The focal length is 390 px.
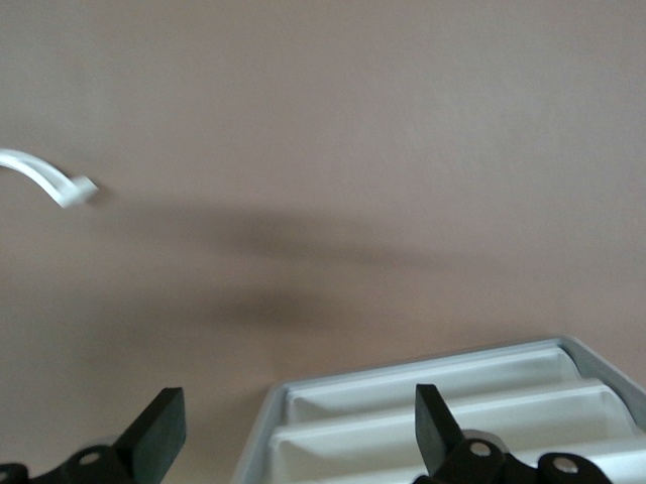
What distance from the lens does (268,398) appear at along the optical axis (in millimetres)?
367

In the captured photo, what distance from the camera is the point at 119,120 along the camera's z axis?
0.345 m

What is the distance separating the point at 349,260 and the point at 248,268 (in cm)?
9.4

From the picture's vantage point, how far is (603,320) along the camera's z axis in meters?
0.354

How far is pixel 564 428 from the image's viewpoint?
0.279 meters

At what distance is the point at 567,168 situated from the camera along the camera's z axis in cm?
33.0

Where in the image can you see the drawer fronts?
[454,404]

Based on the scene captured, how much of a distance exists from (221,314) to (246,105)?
0.194 metres

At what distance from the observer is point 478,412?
0.937ft

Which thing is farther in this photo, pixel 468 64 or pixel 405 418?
pixel 468 64

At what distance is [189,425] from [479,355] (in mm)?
301

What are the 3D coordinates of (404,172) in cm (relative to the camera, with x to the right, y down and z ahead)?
(6.8, -6.4, 33.9)

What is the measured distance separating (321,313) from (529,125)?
24.4 centimetres

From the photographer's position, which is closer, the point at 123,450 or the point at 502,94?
the point at 123,450

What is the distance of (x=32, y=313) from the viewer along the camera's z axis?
1.280 feet

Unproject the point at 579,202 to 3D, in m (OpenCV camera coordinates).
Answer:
(0.219, -0.038, 0.335)

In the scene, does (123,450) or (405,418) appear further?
(405,418)

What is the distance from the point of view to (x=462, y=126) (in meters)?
0.328
